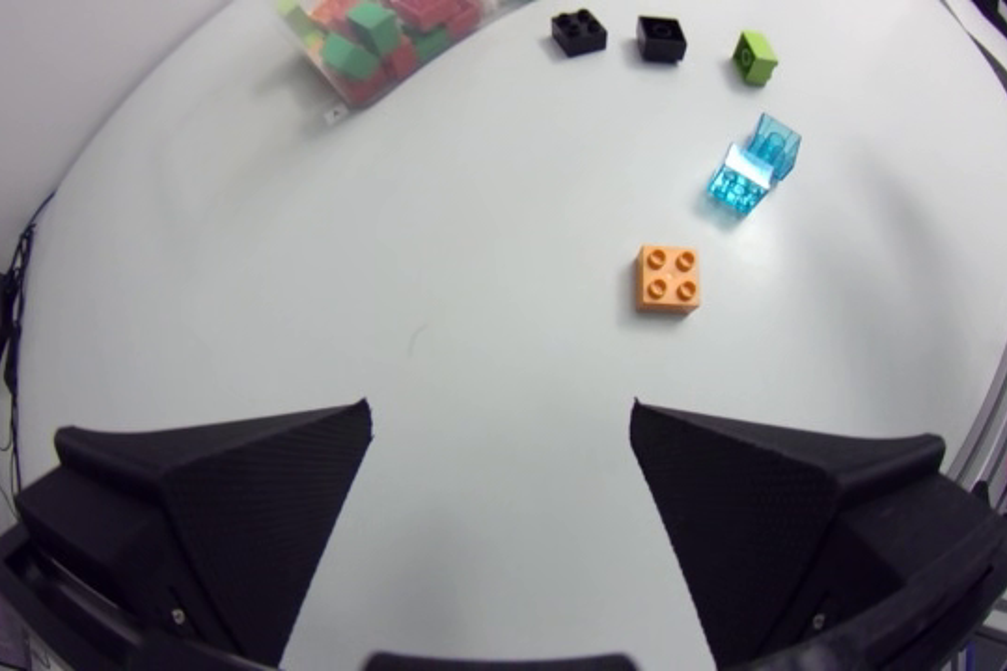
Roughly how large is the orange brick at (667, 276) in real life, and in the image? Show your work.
Real span ≈ 3.4 cm
Endpoints: (667, 246), (667, 312)
Span in the image = 312 - 246 = 66 px
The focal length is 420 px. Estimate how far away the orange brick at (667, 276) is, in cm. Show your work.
Depth = focal length × real span / span in the image = 420 × 3.4 / 66 = 21.6 cm
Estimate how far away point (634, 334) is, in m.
0.219
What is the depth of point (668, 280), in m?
0.208
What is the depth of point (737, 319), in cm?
21.3
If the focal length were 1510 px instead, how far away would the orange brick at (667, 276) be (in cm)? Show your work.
Depth = focal length × real span / span in the image = 1510 × 3.4 / 66 = 77.8 cm
